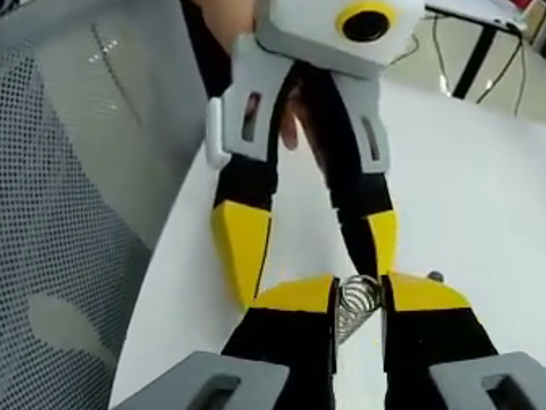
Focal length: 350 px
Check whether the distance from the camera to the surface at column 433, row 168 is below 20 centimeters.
No.
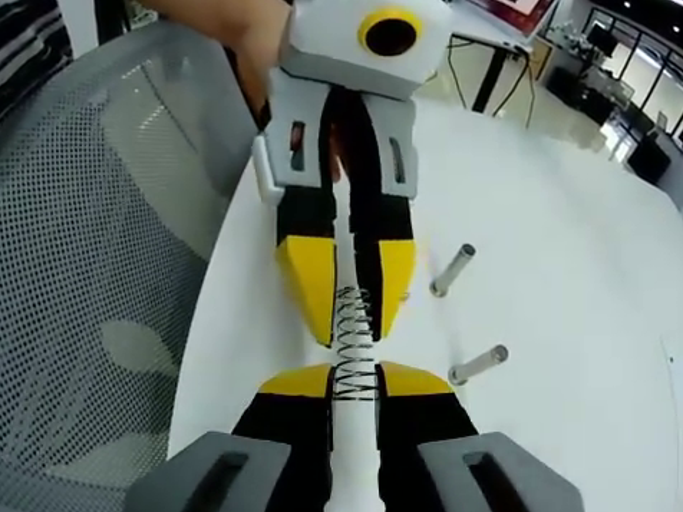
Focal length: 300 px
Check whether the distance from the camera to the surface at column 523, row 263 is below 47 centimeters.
Yes.
